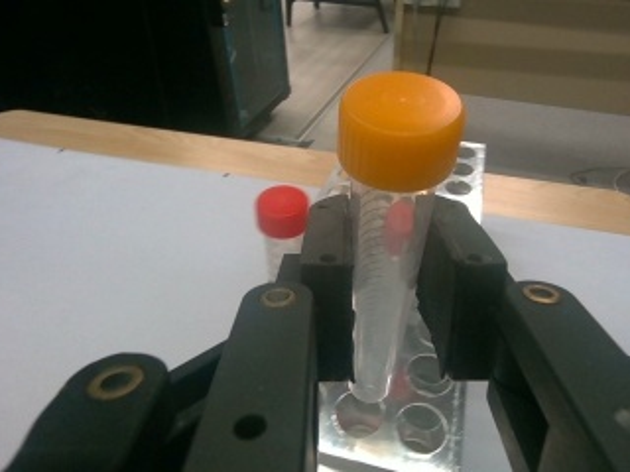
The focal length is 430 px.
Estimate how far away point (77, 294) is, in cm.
30.5
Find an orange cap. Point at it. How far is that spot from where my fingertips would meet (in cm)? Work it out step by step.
Where the fingertips would meet: at (388, 260), depth ~ 11.2 cm
Orange cap: at (402, 111), depth ~ 6.5 cm
Forward = object depth - fingertip depth = 6.5 - 11.2 = -4.7 cm
Right of the fingertips ~ -0.1 cm
Down from the fingertips ~ -2.5 cm
Straight-line distance = sqrt(forward**2 + right**2 + down**2) = sqrt((-4.7)**2 + (-0.1)**2 + (-2.5)**2) = 5.3 cm
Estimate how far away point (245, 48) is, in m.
1.611
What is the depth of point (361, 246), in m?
0.083
